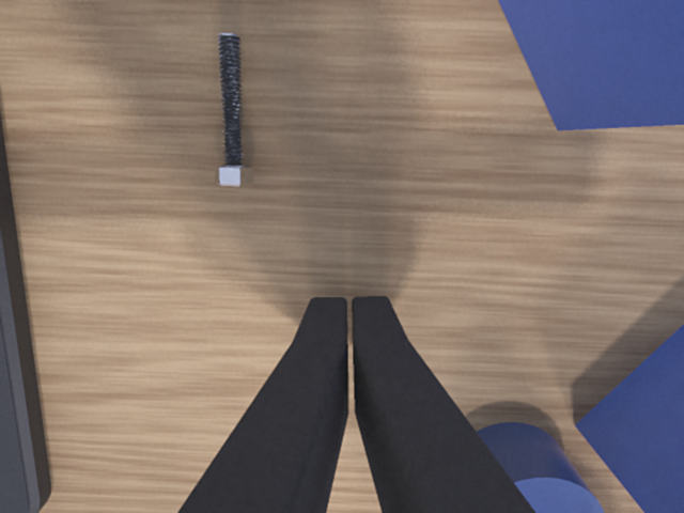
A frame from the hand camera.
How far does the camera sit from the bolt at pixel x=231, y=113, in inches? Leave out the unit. 3.8
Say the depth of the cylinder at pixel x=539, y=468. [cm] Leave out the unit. 10.5
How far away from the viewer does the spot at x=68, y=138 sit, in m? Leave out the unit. 0.104
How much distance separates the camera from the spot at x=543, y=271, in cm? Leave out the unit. 11.1
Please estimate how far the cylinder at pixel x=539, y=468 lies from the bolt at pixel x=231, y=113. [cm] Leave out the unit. 10.9
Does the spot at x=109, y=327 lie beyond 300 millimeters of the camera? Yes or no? no
